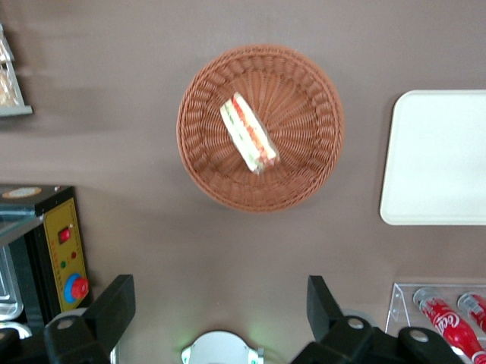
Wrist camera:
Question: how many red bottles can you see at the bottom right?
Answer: two bottles

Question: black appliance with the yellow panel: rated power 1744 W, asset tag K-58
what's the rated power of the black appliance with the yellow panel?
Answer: Its rated power is 1744 W.

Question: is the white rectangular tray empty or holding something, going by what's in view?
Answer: empty

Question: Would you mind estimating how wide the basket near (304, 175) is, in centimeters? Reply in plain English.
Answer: It's about 29.2 centimetres across.

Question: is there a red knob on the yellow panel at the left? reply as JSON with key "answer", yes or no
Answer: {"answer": "yes"}

